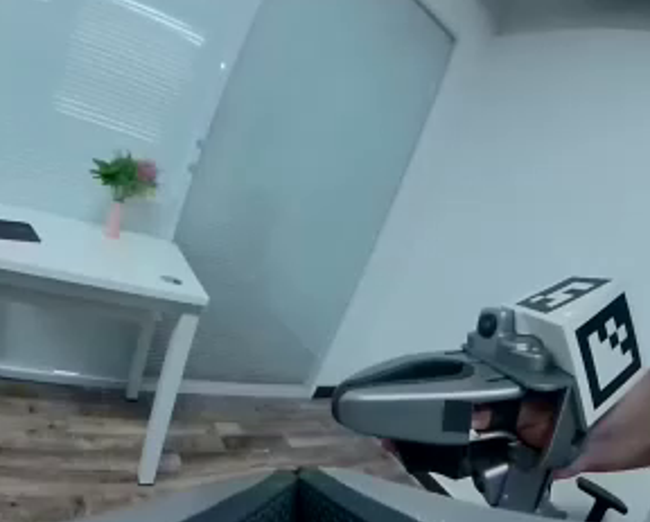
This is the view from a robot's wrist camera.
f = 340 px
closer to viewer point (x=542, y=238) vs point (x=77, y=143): Point (x=77, y=143).
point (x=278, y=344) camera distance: 203cm.
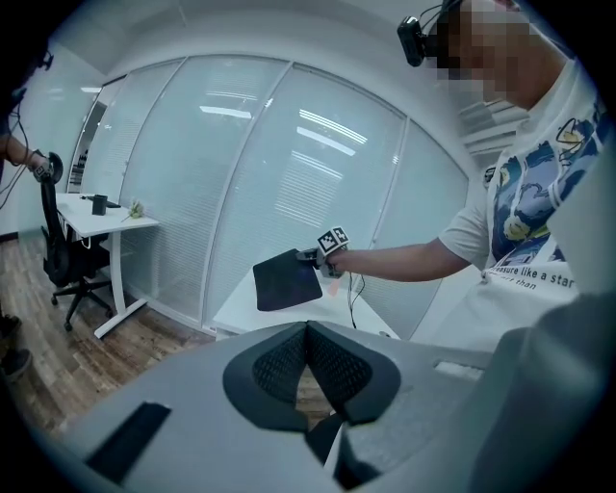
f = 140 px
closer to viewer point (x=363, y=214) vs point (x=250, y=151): Point (x=250, y=151).
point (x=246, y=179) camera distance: 92cm.
